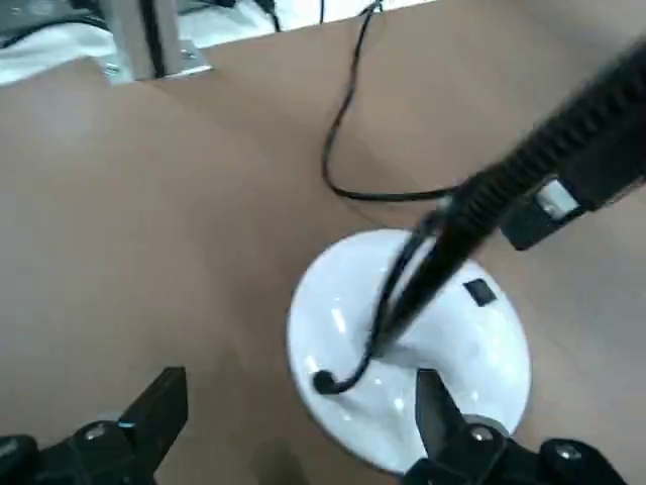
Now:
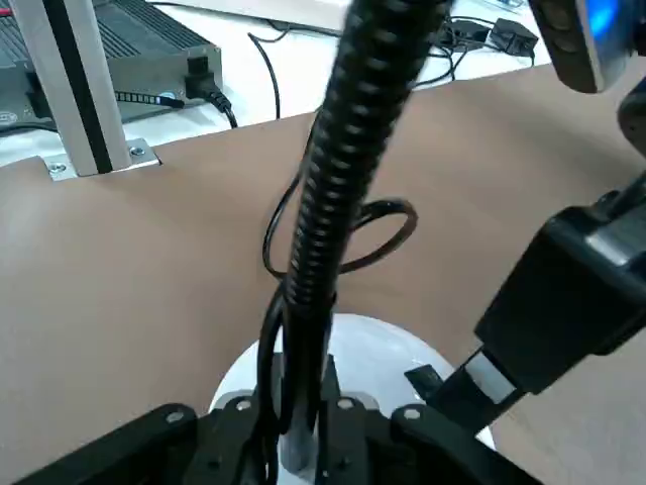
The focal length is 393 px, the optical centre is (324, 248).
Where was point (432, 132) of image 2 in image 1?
[481, 47]
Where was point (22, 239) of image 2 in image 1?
[94, 144]
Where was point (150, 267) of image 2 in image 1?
[219, 177]
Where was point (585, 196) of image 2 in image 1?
hidden
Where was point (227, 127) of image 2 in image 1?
[271, 30]
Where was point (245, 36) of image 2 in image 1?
out of view
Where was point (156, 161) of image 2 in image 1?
[209, 66]
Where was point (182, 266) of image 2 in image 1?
[248, 177]
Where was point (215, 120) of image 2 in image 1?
[256, 21]
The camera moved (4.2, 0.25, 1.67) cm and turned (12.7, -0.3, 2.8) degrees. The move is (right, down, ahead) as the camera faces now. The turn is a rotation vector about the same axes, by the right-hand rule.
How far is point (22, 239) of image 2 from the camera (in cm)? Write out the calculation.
Same point in image 1: (94, 144)
Lens distortion: small
Without the rotation = (94, 144) rotated by (-12.7, 0.3, -2.8) degrees = (101, 244)
Parallax in x = 101 - 22 = 79 px
Pixels from centre = 101 - 324 = -223 px
Depth = (focal length * move right - pixels from centre * move ahead) / parallax = (393 * 4.2 - (-223) * 1.67) / 79 = (1650.6 - (-372.41)) / 79 = 2023.01 / 79 = 25.6 cm
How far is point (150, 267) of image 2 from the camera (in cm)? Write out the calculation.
Same point in image 1: (219, 177)
Lens distortion: small
Without the rotation = (219, 177) rotated by (-12.7, 0.3, -2.8) degrees = (221, 270)
Parallax in x = 221 - 150 = 71 px
Pixels from centre = 221 - 324 = -103 px
Depth = (focal length * move right - pixels from centre * move ahead) / parallax = (393 * 4.2 - (-103) * 1.67) / 71 = (1650.6 - (-172.01)) / 71 = 1822.61 / 71 = 25.7 cm
